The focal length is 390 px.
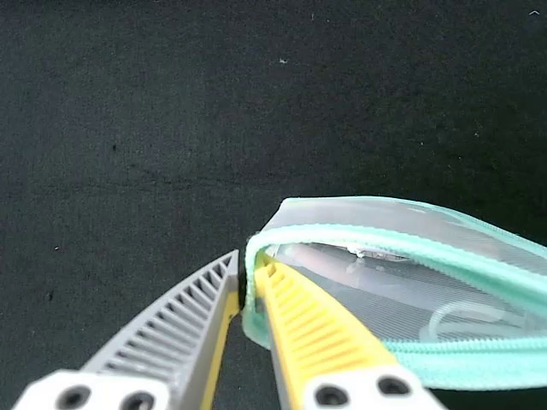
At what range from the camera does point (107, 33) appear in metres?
0.295

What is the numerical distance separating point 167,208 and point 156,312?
0.176 metres

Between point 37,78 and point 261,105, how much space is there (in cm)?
17.5

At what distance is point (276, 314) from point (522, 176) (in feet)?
0.707

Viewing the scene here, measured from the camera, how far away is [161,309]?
0.104m

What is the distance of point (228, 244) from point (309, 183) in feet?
0.225

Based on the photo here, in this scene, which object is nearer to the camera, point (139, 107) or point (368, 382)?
point (368, 382)

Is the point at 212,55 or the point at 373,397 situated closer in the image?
the point at 373,397

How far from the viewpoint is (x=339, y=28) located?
0.271 m

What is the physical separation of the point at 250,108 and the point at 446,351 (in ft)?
0.649

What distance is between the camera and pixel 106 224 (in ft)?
0.909

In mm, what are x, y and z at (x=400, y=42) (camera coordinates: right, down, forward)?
(92, -106, 263)

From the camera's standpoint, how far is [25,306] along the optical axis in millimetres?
278

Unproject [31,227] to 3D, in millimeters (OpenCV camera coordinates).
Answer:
(-170, 20, 284)

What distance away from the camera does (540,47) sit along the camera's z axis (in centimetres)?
25.2

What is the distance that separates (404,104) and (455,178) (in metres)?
0.058

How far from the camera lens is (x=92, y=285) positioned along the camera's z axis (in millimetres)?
273

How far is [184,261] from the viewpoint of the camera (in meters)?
0.265

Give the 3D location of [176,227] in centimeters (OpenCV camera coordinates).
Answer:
(-6.1, 1.9, 27.0)

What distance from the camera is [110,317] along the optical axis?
0.881ft

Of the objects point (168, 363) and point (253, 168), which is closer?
point (168, 363)
